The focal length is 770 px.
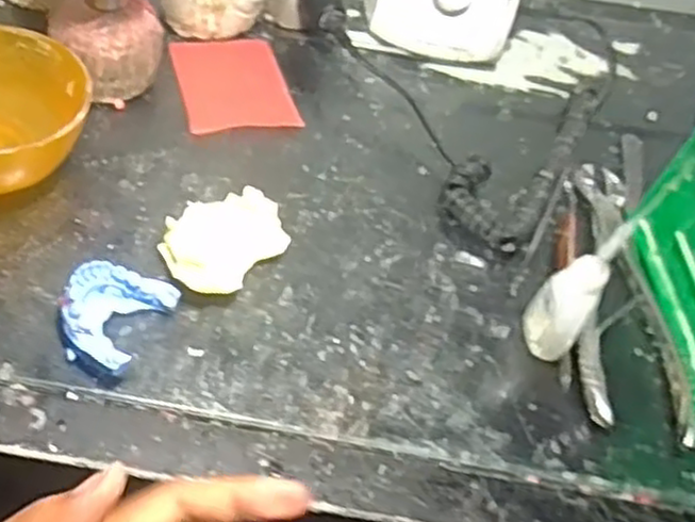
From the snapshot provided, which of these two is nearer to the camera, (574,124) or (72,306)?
(72,306)

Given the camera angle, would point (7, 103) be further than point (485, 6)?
No

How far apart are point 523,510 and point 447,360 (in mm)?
79

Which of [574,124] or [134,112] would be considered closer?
[134,112]

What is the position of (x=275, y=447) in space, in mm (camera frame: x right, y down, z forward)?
(-37, 89, 377)

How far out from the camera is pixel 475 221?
489 mm

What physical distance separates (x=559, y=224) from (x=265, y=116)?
0.19m

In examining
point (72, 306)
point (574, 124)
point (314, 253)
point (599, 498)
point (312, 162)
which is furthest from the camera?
point (574, 124)

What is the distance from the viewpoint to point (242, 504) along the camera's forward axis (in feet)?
0.97

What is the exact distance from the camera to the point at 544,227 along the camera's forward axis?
513 mm

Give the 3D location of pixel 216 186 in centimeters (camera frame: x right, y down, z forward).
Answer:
(-8.1, -4.5, 46.6)

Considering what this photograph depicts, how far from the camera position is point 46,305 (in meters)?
0.38

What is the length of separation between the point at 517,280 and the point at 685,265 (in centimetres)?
9.0

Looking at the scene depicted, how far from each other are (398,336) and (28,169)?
0.732ft

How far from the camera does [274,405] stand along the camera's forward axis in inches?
15.32

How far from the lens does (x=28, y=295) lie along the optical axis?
38.4cm

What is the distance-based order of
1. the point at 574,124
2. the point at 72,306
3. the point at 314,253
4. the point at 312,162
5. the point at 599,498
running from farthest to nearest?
the point at 574,124 → the point at 312,162 → the point at 314,253 → the point at 599,498 → the point at 72,306

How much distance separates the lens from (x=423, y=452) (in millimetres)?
400

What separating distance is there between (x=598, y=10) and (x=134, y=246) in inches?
18.84

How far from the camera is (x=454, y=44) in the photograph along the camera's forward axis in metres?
0.58

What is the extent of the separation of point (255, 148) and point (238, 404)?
0.18 meters

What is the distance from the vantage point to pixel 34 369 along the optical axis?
362 millimetres

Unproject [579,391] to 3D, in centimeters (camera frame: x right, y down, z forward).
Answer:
(11.2, 6.5, 44.2)
